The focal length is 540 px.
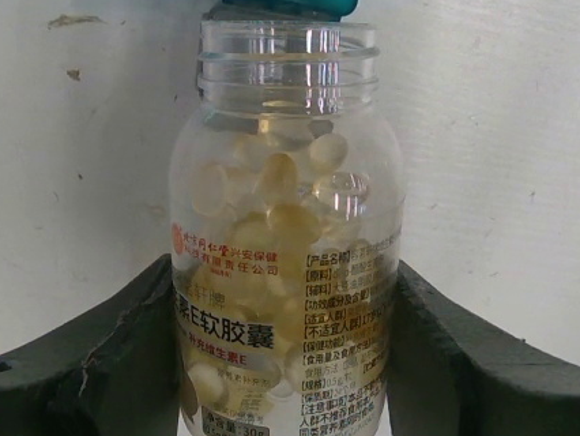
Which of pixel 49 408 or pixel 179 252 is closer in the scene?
pixel 49 408

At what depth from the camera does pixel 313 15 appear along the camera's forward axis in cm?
13.9

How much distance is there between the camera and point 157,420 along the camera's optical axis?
107 mm

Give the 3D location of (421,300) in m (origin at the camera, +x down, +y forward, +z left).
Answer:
(0.016, 0.107, -0.026)

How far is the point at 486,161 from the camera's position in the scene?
18.5 cm

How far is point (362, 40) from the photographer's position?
0.099 m

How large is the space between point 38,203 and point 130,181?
34mm

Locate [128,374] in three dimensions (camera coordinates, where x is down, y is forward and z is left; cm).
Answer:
(2.6, 8.8, 2.7)

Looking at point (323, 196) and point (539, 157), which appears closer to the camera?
point (323, 196)

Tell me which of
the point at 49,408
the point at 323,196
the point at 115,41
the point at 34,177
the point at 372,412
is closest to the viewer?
the point at 49,408

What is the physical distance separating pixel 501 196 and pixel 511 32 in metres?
0.058

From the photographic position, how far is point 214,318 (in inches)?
4.07

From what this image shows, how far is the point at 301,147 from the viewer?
0.308ft

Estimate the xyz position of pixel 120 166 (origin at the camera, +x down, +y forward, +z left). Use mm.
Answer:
(-17, 180, 58)

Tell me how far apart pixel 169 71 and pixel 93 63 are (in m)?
0.023

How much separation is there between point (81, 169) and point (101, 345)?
11.2cm

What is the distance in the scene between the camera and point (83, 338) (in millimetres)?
86

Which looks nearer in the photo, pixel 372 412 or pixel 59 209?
pixel 372 412

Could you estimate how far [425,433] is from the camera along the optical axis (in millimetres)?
96

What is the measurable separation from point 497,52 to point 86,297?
17.1 cm

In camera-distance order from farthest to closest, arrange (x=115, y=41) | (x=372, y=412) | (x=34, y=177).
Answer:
(x=34, y=177)
(x=115, y=41)
(x=372, y=412)

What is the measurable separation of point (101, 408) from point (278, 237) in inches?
1.53

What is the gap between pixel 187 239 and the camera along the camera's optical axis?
103 millimetres
